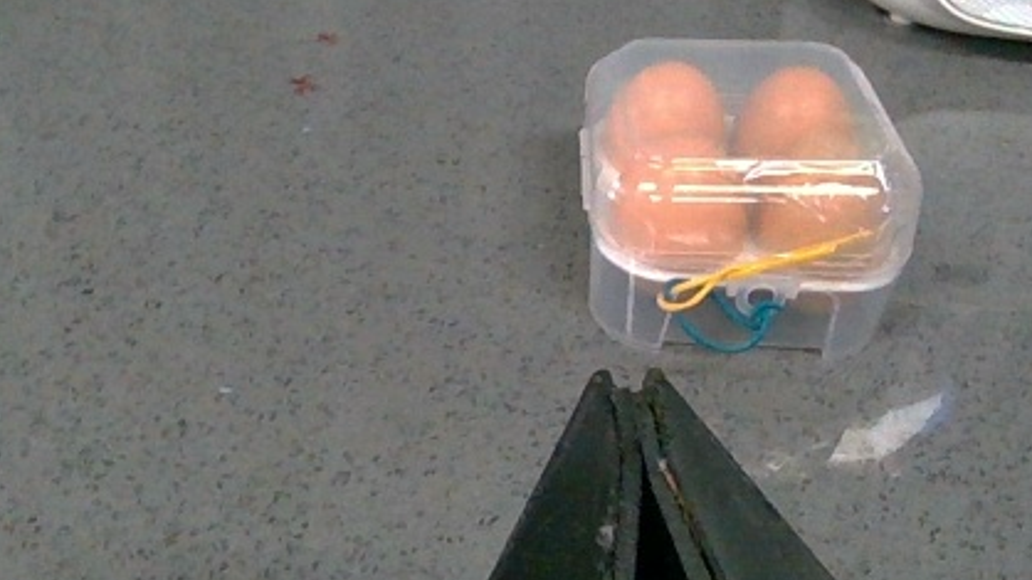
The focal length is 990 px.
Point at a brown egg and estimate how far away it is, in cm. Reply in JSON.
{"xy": [670, 99], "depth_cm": 32.9}
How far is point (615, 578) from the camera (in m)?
0.07
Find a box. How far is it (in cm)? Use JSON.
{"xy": [749, 171], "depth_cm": 29.7}
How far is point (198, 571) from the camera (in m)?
0.24
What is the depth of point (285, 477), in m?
0.26
